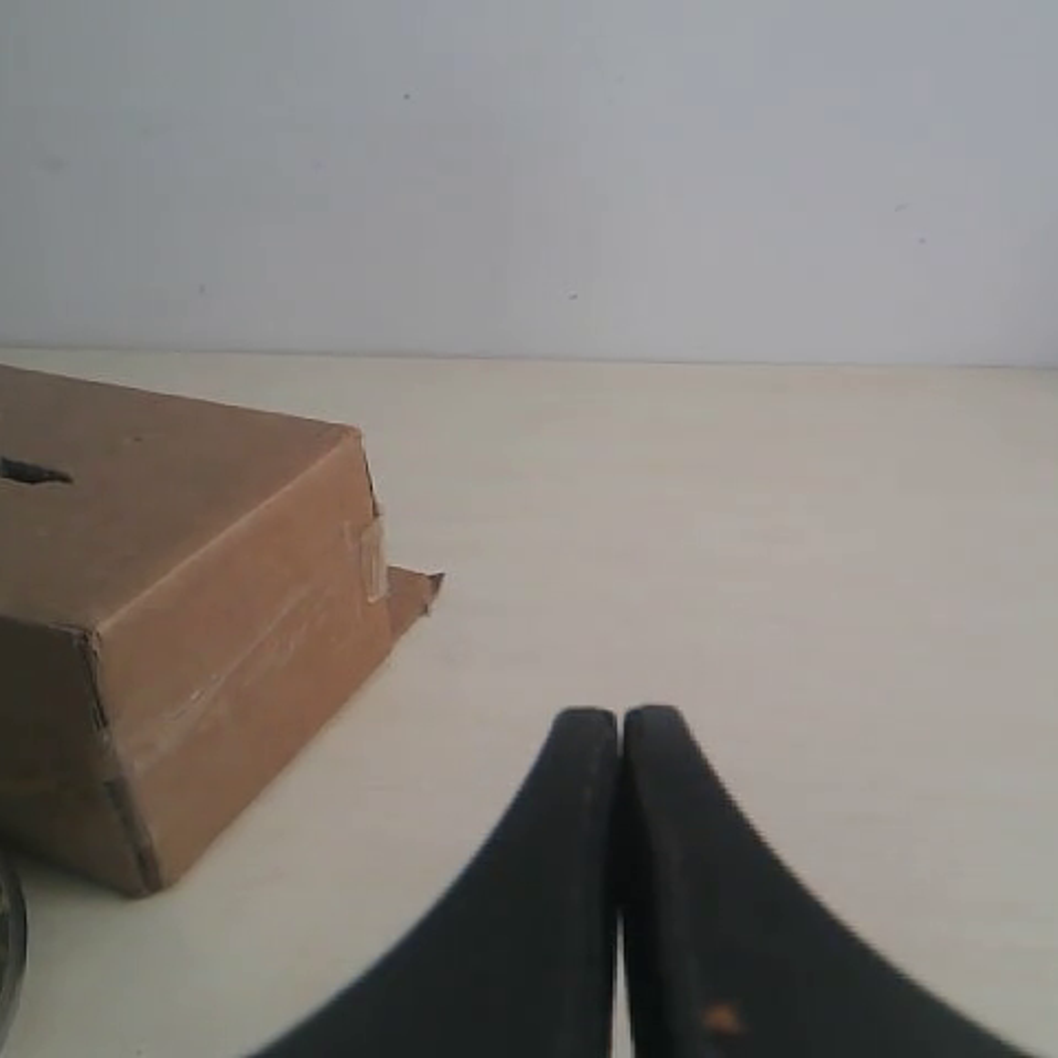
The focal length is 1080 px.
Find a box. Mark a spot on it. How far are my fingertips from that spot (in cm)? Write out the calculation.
Where the fingertips would meet: at (623, 791), depth ~ 12.0 cm
Box: at (153, 620), depth ~ 31.2 cm
Ahead = object depth - fingertip depth = 31.2 - 12.0 = 19.2 cm
Right of the fingertips ~ -13.2 cm
Down from the fingertips ~ 0.5 cm
Total distance = sqrt(ahead**2 + right**2 + down**2) = sqrt(19.2**2 + (-13.2)**2 + 0.5**2) = 23.3 cm
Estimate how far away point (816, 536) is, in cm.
51.7
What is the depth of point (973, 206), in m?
0.63
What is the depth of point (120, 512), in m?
0.34
